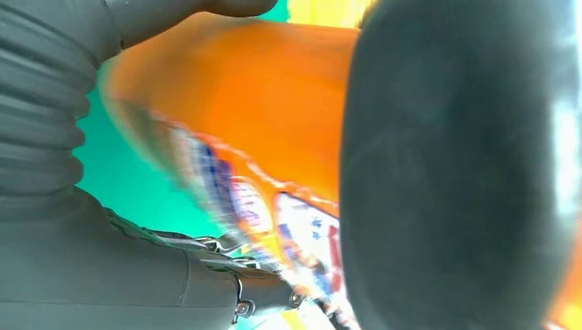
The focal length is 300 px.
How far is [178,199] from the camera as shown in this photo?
1.162 ft

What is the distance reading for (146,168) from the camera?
311mm

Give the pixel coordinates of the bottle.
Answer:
(241, 90)
